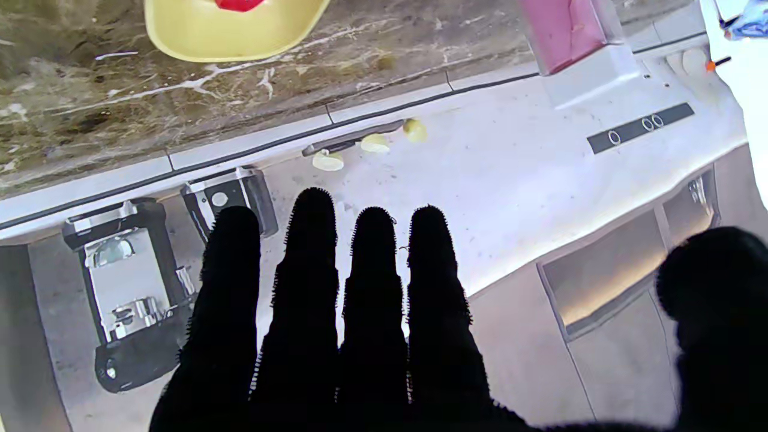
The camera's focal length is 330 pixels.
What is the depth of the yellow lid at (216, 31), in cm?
19.0
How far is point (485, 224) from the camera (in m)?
0.55
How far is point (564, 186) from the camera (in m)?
0.62
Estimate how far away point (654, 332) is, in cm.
63.5
